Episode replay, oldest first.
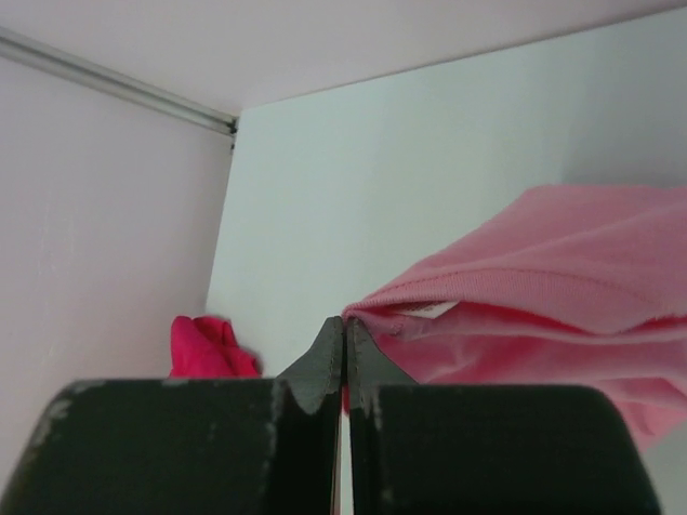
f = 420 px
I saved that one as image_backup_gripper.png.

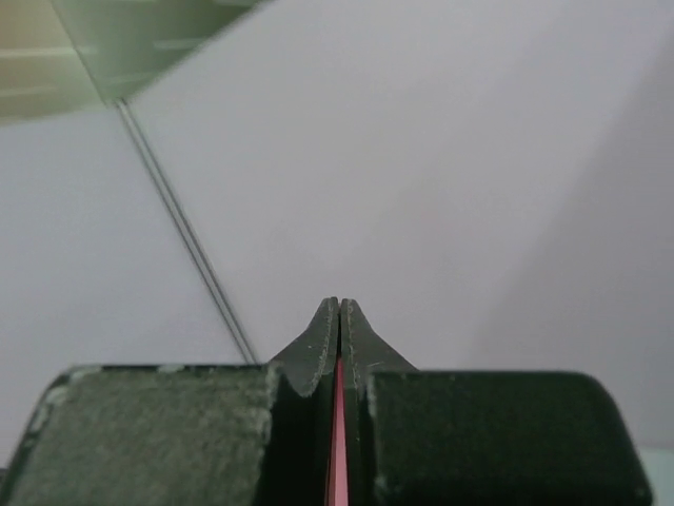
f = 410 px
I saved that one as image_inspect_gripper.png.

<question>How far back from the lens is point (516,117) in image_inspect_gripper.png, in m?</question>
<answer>0.562</answer>
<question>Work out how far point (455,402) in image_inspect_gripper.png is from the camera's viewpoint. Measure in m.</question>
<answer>0.035</answer>
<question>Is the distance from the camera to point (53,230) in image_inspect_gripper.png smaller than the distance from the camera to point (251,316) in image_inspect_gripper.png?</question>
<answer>Yep</answer>
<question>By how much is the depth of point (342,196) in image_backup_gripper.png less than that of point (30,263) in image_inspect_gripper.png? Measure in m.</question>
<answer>0.237</answer>
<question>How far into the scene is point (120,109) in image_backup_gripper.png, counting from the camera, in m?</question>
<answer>0.656</answer>
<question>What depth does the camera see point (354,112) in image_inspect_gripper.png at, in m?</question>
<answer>0.658</answer>
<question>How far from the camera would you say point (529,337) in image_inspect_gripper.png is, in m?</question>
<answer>0.722</answer>
